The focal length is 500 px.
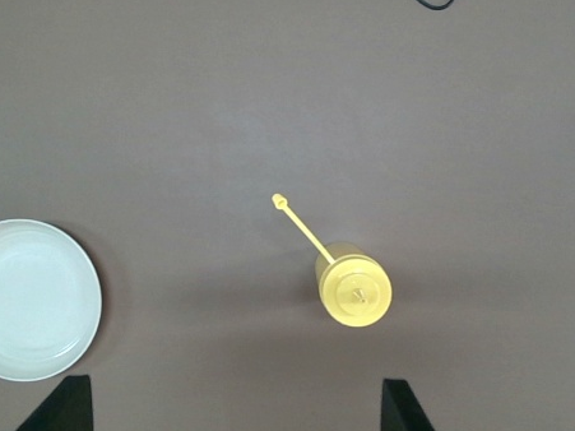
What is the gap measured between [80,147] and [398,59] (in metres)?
0.403

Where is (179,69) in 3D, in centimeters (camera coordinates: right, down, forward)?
(-13.3, -17.9, 59.8)

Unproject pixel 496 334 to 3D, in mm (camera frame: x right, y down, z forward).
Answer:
(253, 144, 603)

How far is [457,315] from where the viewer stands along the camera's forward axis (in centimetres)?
60.3

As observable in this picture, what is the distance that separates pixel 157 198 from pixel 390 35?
345 mm

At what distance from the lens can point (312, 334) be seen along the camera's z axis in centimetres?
60.6

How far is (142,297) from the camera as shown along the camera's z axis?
0.607 metres

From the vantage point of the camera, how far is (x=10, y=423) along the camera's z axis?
0.615 meters

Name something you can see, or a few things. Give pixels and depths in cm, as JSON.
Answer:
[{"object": "yellow squeeze bottle", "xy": [353, 290], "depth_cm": 43.1}, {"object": "cream-white plate", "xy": [22, 299], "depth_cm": 60.3}]

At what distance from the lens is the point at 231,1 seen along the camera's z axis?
594 millimetres

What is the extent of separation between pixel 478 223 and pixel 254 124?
11.66 inches

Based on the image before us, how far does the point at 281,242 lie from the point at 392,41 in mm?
277

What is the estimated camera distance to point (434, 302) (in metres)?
0.603

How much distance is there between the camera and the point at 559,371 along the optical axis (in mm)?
603

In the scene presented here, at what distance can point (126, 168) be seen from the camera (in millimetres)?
602
